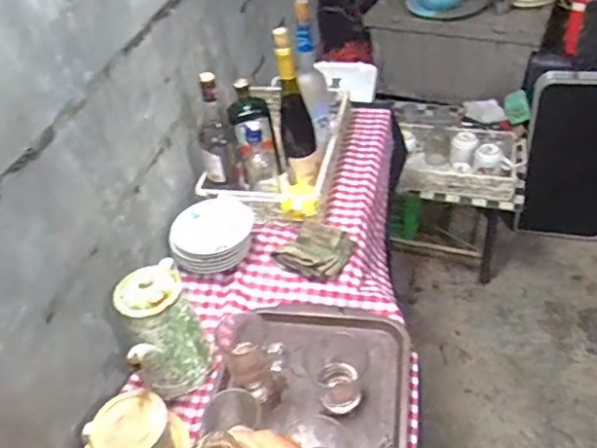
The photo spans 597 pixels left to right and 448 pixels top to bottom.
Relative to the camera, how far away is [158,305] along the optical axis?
0.82 m

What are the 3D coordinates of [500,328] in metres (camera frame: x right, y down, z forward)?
(0.677, 0.352, 1.886)

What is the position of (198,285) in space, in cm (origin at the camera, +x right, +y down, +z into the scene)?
(-19.1, 11.8, 107.2)

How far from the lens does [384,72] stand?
219.6cm

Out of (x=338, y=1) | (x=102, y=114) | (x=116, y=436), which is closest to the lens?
(x=116, y=436)

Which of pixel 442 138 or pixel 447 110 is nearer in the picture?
pixel 442 138

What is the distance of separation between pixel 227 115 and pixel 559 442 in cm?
129.4

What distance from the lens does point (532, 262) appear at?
82.54 inches

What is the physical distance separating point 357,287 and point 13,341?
574 mm

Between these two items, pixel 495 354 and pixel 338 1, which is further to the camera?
pixel 338 1

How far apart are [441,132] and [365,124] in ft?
1.68

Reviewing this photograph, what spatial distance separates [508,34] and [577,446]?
1322mm

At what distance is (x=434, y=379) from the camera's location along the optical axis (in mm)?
1706

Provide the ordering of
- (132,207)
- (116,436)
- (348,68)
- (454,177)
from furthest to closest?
(348,68) → (454,177) → (132,207) → (116,436)

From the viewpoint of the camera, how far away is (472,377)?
1734mm

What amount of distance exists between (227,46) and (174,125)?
31.5cm

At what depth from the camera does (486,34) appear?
6.438ft

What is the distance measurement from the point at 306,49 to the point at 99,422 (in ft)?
2.36

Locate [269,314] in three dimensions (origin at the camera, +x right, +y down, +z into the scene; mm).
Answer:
(-52, 162, 1008)

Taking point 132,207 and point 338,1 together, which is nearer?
point 132,207

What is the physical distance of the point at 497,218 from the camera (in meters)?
2.09

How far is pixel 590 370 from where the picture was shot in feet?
5.77

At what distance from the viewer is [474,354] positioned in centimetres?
177.9
